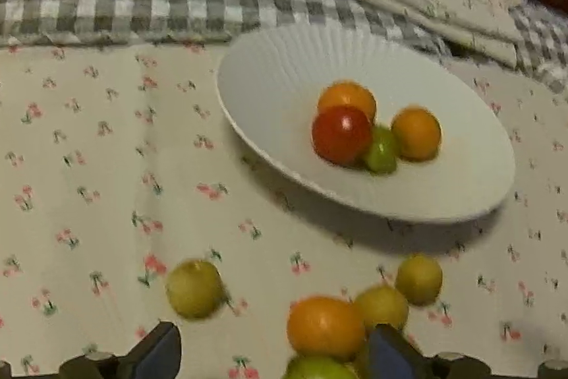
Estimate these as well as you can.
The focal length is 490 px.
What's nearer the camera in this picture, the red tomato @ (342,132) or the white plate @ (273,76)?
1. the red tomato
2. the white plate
1. the red tomato
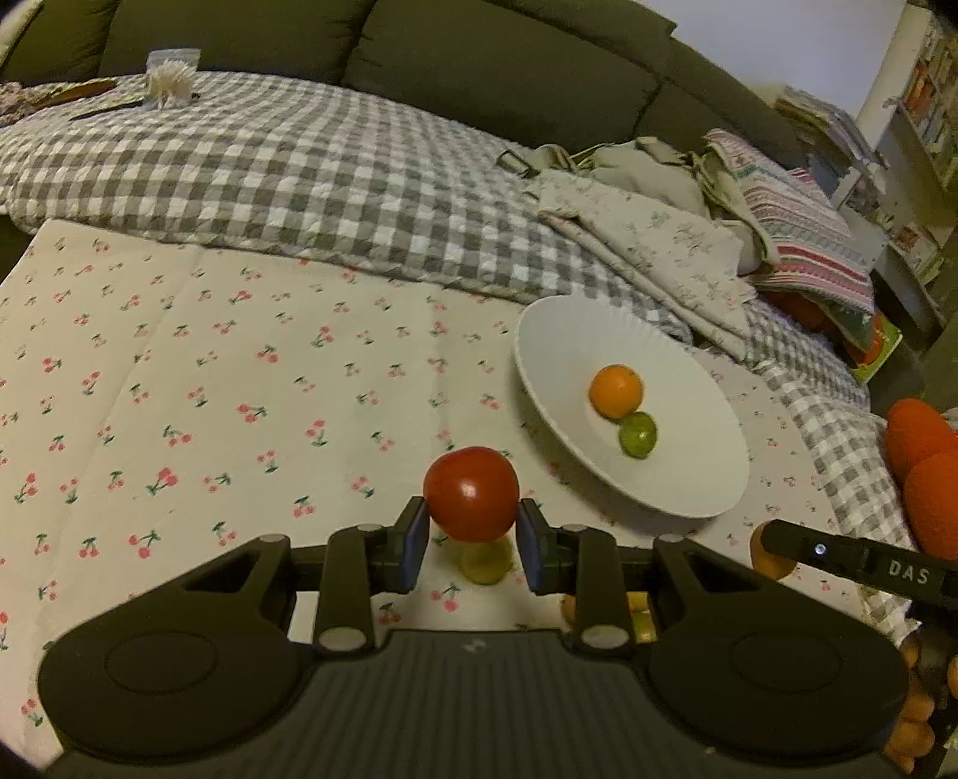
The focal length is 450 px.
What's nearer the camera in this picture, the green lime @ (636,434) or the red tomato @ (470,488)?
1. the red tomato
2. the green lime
1. the red tomato
